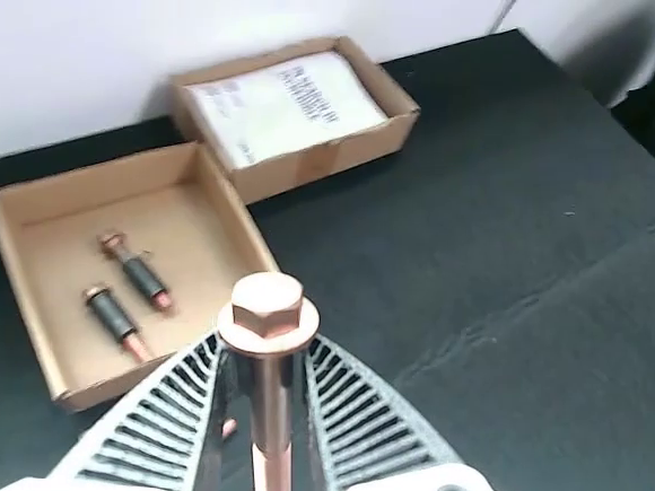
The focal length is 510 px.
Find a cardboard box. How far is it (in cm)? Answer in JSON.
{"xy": [203, 265], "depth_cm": 39.2}
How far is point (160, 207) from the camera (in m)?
0.411
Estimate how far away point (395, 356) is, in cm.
39.1
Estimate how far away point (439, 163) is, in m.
0.516
